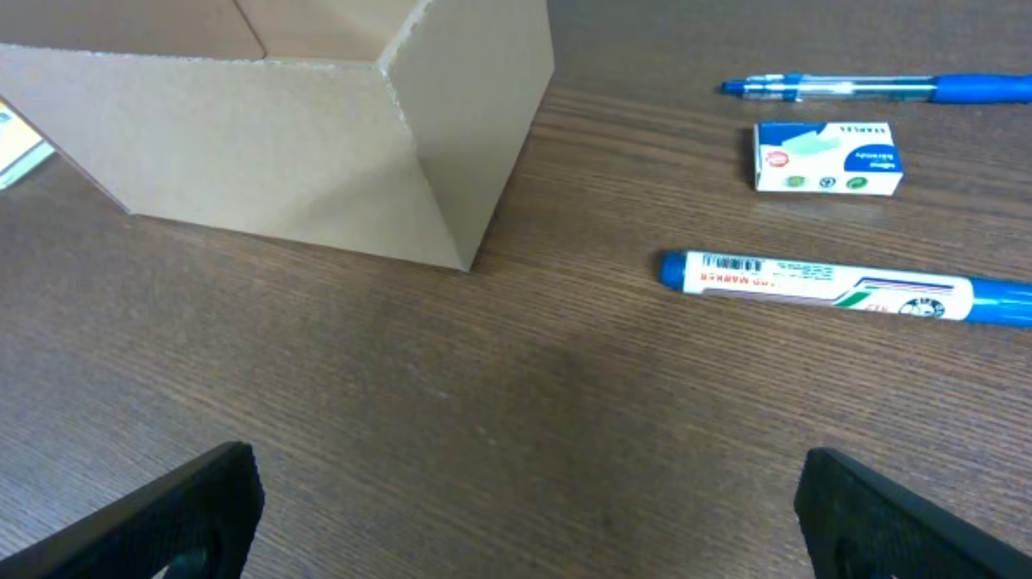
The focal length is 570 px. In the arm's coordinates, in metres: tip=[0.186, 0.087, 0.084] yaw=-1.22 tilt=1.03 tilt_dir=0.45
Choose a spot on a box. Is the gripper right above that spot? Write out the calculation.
Box: pixel (286, 94)
Going straight down, the gripper lands at: (579, 549)
Gap right in the image ~ -0.076 m
Gap up in the image ~ 0.112 m
Image right, in the arm's axes = (cos(yaw), sin(yaw)) = (cos(-1.22), sin(-1.22)) = (0.344, -0.939)
Image up, in the arm's axes = (-sin(yaw), cos(yaw)) = (0.939, 0.344)
Move = gap right * image right + gap up * image up = -0.076 * (0.344, -0.939) + 0.112 * (0.939, 0.344) = (0.079, 0.110) m
New position = tip + move = (0.186, 0.087) + (0.079, 0.110) = (0.265, 0.197) m
Length of the move = sqrt(0.079**2 + 0.110**2) = 0.135 m
Lined up (within 0.02 m)? 0.135 >= 0.02, so no
